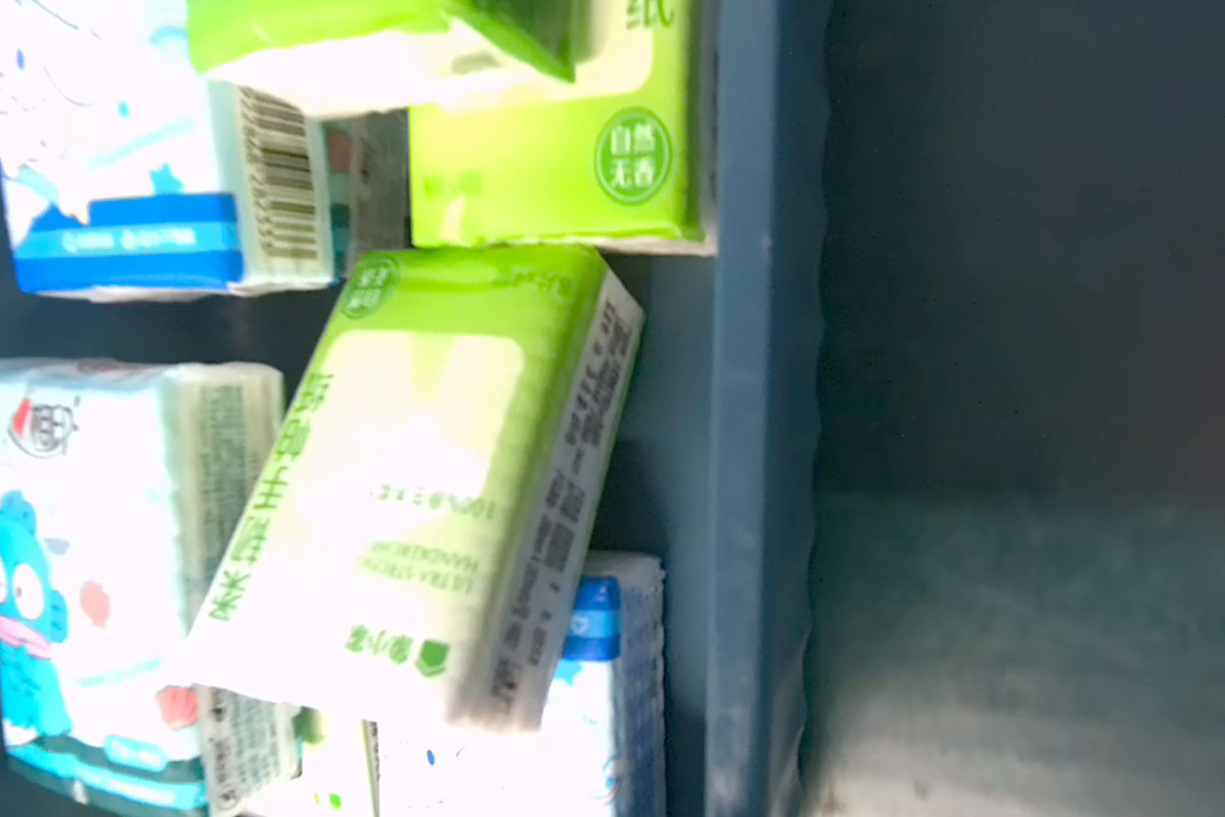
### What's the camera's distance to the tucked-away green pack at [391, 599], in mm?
104

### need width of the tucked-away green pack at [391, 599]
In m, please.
0.048

